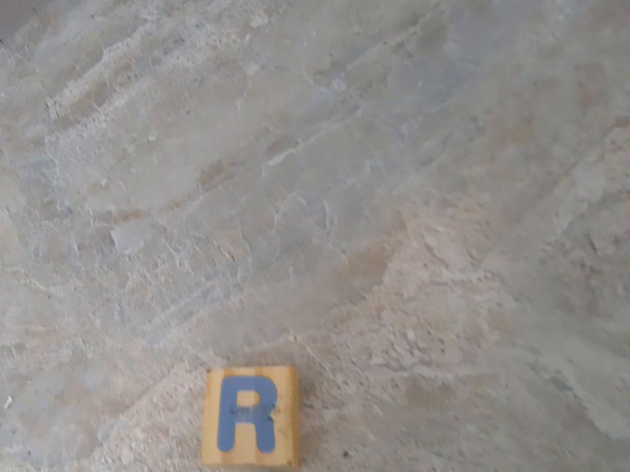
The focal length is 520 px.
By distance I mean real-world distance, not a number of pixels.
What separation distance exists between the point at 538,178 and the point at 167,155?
14.6 cm

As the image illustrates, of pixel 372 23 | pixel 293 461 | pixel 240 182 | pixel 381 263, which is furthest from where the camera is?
pixel 372 23

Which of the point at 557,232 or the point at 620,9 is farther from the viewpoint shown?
the point at 620,9

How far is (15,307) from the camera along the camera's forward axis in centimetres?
20.6

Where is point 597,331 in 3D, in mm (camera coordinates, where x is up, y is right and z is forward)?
(-30, 86, 174)

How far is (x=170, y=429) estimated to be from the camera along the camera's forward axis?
173 mm

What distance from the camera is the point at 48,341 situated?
19.6 centimetres

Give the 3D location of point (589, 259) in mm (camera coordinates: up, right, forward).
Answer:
(-10, 87, 185)

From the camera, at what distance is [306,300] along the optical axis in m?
0.190

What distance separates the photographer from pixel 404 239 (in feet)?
0.646

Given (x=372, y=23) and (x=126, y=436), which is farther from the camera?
(x=372, y=23)

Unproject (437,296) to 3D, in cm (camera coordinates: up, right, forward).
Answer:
(-2.1, 4.0, 18.5)

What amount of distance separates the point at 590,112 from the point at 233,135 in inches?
5.21

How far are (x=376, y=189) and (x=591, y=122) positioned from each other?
75mm

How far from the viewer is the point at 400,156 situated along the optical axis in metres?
0.214

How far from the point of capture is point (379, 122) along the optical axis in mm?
223

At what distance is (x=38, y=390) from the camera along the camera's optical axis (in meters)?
0.187

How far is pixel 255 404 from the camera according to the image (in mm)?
159

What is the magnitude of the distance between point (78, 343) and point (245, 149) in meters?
0.102

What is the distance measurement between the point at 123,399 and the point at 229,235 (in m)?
0.073

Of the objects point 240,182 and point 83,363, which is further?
point 240,182

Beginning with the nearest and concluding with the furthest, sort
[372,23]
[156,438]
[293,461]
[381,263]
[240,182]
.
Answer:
[293,461] → [156,438] → [381,263] → [240,182] → [372,23]

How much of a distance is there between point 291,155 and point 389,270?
63mm
